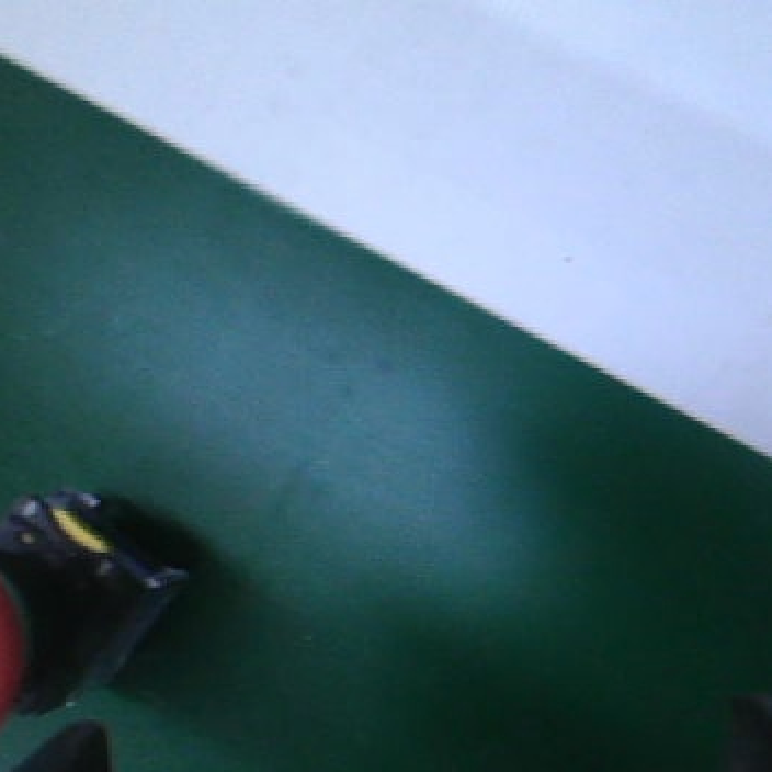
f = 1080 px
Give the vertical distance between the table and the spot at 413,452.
0.0 inches
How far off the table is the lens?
8.8 inches
